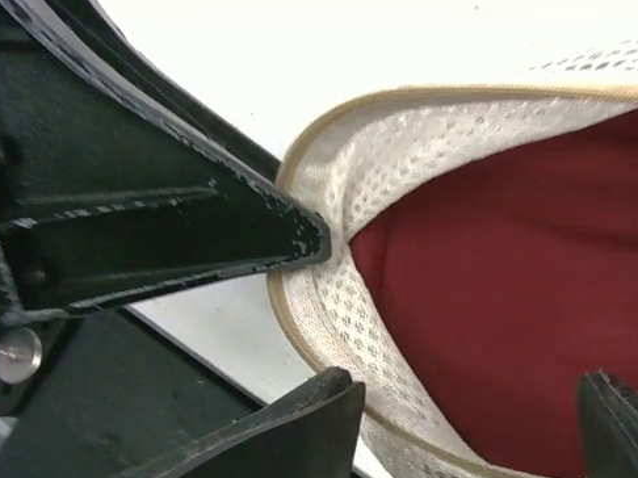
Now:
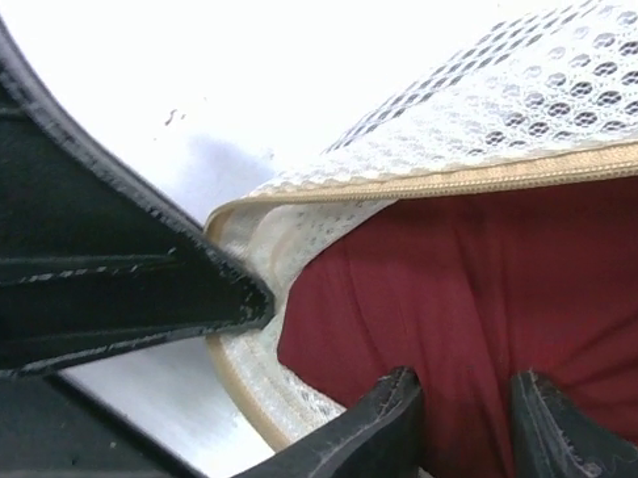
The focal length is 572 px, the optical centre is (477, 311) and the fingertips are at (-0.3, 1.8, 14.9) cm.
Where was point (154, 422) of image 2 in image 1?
[228, 364]
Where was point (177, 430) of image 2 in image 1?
[249, 371]
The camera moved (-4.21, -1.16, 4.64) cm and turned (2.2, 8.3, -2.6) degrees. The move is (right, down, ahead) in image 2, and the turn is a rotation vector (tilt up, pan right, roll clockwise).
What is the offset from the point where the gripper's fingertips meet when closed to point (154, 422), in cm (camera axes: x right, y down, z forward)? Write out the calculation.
Same point in image 1: (228, 364)
Lens distortion: small
With the camera's turn undone = (228, 364) rotated by (-2.2, -8.3, 2.6) degrees = (118, 377)
Shift in y = 377 - 422 = -45 px
Pixels from centre = 377 - 311 = 66 px
Depth = (focal length * move down - pixels from centre * move ahead) / shift = (572 * (-1.16) - 66 * 4.64) / (-45) = (-663.52 - 306.24) / (-45) = -969.76 / (-45) = 21.6 cm
Right of the camera ≈ -12.4 cm
Down from the camera ≈ 4.2 cm
From the fingertips = (right, down, depth) - fingertips = (-12.4, 4.2, 21.6) - (-0.3, 1.8, 14.9) = (-12.1, 2.4, 6.7) cm
Between the fingers? no
